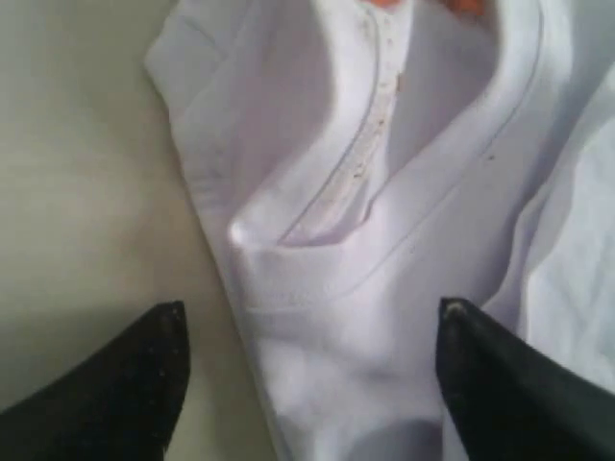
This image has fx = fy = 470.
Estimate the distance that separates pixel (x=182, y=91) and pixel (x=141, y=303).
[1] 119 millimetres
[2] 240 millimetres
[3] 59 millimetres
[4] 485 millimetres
[3]
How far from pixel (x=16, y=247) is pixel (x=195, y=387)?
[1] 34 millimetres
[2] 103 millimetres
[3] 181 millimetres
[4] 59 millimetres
[4]
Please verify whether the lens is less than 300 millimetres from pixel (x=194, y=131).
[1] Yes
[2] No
[1]
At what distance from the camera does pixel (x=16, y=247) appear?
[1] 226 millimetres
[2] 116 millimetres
[2]
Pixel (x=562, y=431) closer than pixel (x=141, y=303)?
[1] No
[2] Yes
[2]
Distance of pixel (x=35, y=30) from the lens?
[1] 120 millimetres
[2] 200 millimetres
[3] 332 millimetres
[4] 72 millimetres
[1]
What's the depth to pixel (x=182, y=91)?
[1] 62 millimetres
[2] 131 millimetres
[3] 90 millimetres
[2]
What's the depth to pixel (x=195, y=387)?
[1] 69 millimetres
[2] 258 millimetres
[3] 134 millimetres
[3]
